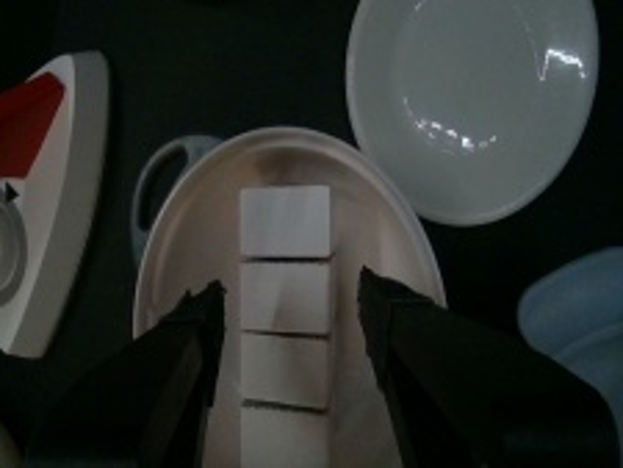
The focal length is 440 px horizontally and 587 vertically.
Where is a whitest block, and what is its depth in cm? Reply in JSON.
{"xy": [292, 220], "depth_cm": 16.6}
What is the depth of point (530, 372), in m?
0.081
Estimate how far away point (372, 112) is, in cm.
20.0
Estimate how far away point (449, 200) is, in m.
0.195
